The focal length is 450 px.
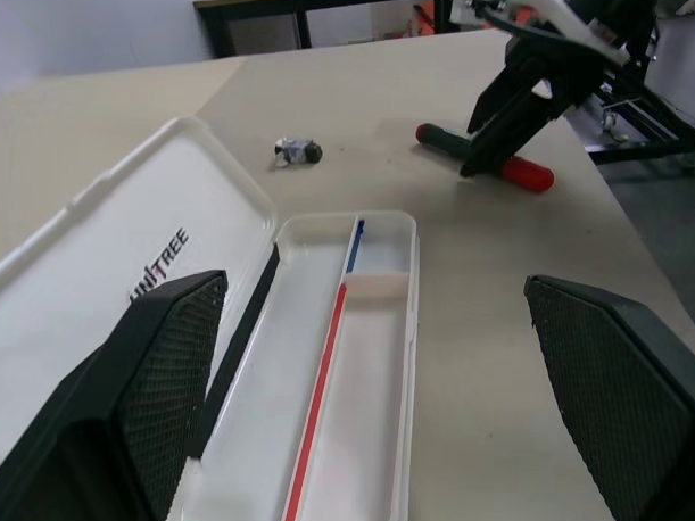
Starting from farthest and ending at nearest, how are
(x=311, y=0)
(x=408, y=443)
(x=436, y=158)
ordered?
(x=311, y=0)
(x=436, y=158)
(x=408, y=443)

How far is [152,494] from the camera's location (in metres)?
0.065

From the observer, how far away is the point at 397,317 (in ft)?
0.755

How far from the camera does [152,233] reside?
212 mm

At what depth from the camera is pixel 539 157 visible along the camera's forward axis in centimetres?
34.6

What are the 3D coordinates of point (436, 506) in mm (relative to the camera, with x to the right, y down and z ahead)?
(32, 89, 161)

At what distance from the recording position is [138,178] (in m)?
0.217

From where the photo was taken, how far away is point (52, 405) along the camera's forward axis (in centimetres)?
5.9

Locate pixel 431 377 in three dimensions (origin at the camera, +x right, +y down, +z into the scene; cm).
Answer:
(3.8, 5.3, 20.4)

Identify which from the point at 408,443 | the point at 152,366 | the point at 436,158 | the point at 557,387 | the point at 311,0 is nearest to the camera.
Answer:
the point at 152,366

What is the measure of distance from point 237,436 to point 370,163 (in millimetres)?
246

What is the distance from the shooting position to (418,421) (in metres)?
0.188

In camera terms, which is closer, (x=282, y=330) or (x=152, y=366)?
(x=152, y=366)

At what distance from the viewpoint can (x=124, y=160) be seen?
210mm

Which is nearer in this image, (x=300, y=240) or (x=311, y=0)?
(x=300, y=240)

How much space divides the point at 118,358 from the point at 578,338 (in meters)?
0.076

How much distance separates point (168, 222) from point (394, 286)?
0.119m

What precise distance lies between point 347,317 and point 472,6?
0.181 metres

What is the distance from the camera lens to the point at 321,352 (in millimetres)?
219

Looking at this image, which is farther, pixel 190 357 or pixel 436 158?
pixel 436 158

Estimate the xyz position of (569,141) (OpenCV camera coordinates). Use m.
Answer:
(0.179, -0.096, 0.359)

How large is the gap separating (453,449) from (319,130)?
32.9 cm

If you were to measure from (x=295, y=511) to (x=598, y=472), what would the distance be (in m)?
0.117
